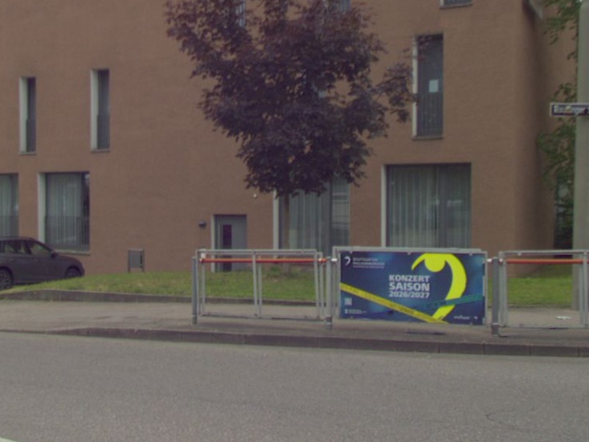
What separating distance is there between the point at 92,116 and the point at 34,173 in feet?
9.78

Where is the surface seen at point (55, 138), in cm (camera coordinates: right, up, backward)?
(-797, 268, -2582)

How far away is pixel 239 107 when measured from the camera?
615 inches

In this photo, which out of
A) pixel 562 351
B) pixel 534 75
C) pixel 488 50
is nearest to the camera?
pixel 562 351

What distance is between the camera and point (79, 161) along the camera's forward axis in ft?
83.3

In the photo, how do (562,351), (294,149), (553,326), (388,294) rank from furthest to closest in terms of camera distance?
(294,149), (553,326), (388,294), (562,351)

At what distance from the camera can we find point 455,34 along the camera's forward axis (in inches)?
815

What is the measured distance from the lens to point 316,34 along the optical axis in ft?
50.0

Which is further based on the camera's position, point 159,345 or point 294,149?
point 294,149

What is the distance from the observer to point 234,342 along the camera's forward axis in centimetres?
1082

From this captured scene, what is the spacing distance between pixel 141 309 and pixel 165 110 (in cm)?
1062

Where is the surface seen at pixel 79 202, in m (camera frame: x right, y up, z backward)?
(-7.17, 0.57, -25.95)

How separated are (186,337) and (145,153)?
14133 millimetres

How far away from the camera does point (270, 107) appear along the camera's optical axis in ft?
54.6

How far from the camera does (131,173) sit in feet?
80.8

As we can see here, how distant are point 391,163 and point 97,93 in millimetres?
10115

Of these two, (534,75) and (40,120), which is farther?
(40,120)

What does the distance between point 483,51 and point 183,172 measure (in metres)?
8.96

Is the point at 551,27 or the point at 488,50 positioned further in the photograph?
the point at 551,27

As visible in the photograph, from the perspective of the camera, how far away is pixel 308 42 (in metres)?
15.6

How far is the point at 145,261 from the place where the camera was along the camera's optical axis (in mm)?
24423

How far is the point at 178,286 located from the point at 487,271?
7.68m

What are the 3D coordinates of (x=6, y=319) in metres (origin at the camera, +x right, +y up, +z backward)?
(-5.54, -1.86, -14.87)
